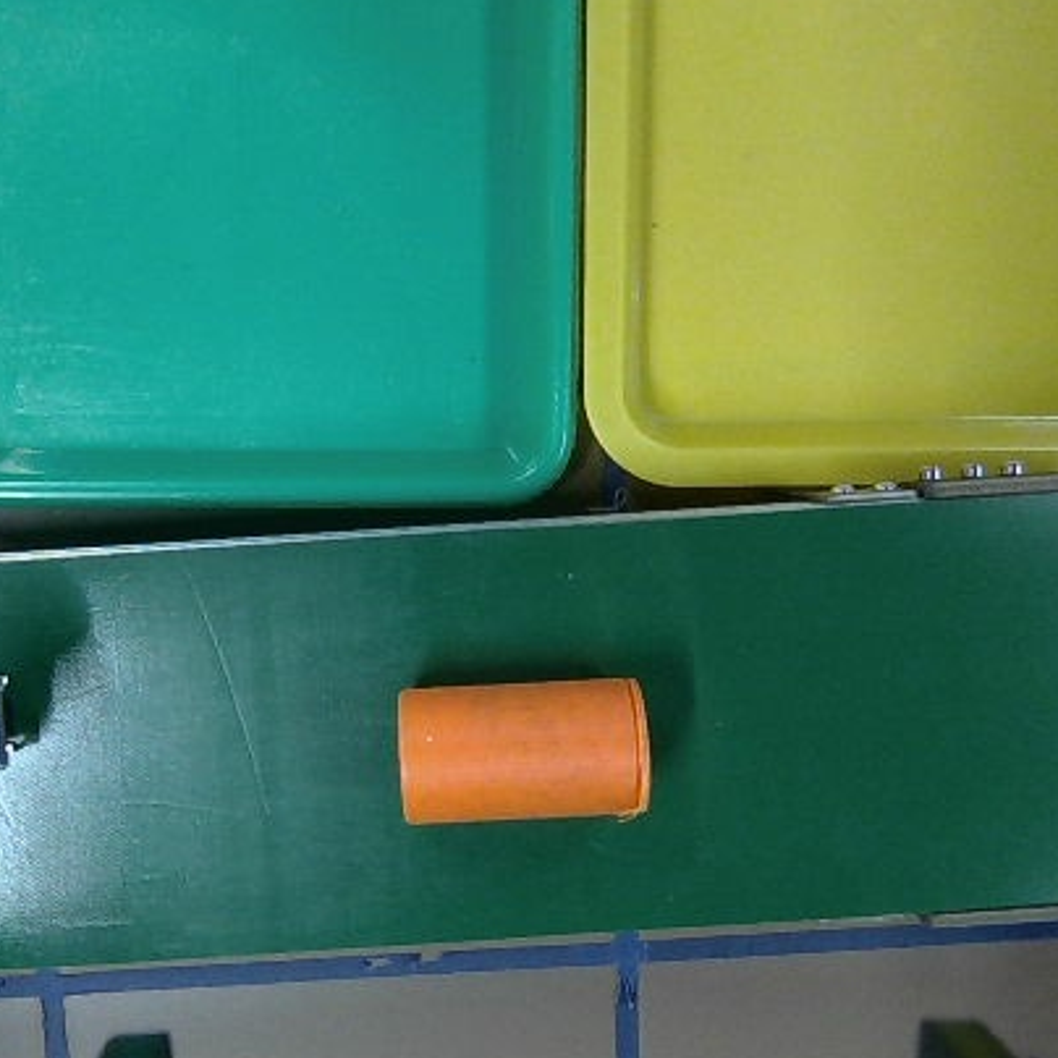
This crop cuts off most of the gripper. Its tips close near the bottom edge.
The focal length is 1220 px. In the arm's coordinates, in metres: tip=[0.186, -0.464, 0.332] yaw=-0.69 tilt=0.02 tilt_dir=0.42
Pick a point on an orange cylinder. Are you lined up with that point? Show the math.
Orange cylinder: pixel (543, 747)
Spot straight below the gripper: (481, 721)
Gap right in the image ≈ 0.020 m
Gap up in the image ≈ -0.009 m
Image right, in the arm's axes = (cos(yaw), sin(yaw)) = (cos(-0.69), sin(-0.69)) = (0.771, -0.637)
Image up, in the arm's axes = (-sin(yaw), cos(yaw)) = (0.637, 0.771)
Move = gap right × image right + gap up × image up = 0.020 × (0.771, -0.637) + (-0.009) × (0.637, 0.771) = (0.010, -0.020) m
Target = tip + move = (0.186, -0.464) + (0.010, -0.020) = (0.196, -0.484) m
Length of the move = √(0.010² + (-0.020)²) = 0.022 m
Lined up (within 0.02 m)? 0.022 ≥ 0.02, so no
